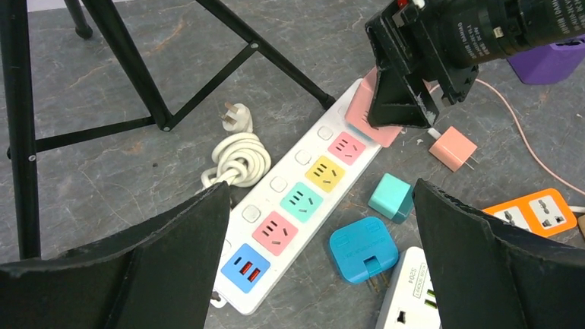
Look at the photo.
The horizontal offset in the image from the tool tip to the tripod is 0.164m to the left.
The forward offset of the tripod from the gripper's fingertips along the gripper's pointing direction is 0.154m.
